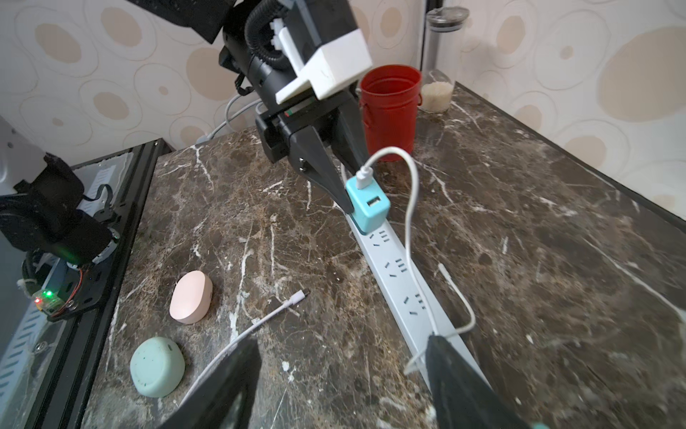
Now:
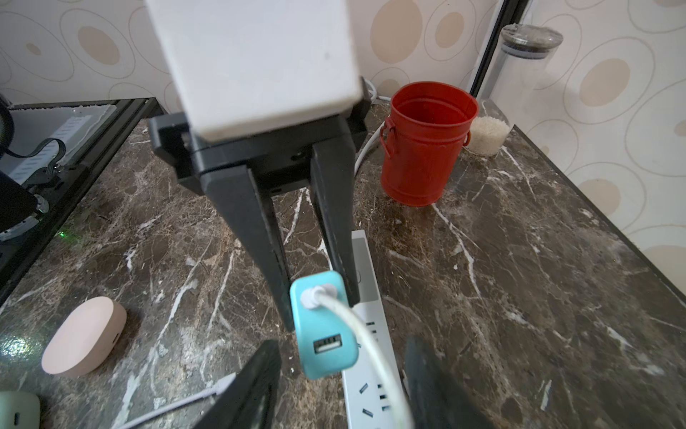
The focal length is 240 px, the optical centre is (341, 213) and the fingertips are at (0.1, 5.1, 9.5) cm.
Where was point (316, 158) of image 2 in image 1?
[341, 114]
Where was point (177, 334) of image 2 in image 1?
[251, 283]
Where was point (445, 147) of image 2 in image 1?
[404, 108]
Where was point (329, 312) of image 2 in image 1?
[370, 187]
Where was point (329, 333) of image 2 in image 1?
[373, 197]
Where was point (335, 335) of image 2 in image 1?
[376, 197]
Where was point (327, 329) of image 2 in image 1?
[371, 195]
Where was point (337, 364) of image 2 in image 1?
[381, 208]
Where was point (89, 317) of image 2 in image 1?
[190, 284]
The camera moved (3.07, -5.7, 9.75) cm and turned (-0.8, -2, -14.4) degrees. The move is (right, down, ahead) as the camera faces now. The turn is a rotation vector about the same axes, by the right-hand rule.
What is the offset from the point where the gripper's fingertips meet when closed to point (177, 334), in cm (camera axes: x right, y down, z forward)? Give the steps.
In image 1: (251, 283)
Lens distortion: small
With the camera's turn undone = (251, 283) rotated by (0.8, 2, 14.4) degrees = (247, 255)
Parallax in y = 255 - 334 = -79 px
Pixels from centre = 255 - 213 = 42 px
Depth = (focal length × move down - pixels from centre × move ahead) / parallax = (240 × (-5.7) - 42 × 9.75) / (-79) = (-1368 - 409.5) / (-79) = -1777.5 / (-79) = 22.5 cm
Right of the camera ≈ -15.5 cm
Down from the camera ≈ 10.6 cm
Offset = (right, down, depth) - fingertips = (-15.5, 10.6, 22.5) - (0.1, 5.1, 9.5) = (-15.6, 5.5, 13.0) cm
Between the fingers? no
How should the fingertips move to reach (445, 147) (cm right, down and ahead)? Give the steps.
In image 1: (404, 108)
Lens distortion: small, but non-square pixels can throw off triangulation
Estimated depth ≈ 26.1 cm
Right of the camera ≈ 11.2 cm
Down from the camera ≈ -6.7 cm
Offset = (right, down, depth) - fingertips = (11.2, -6.7, 26.1) - (0.1, 5.1, 9.5) = (11.1, -11.8, 16.6) cm
Between the fingers? no
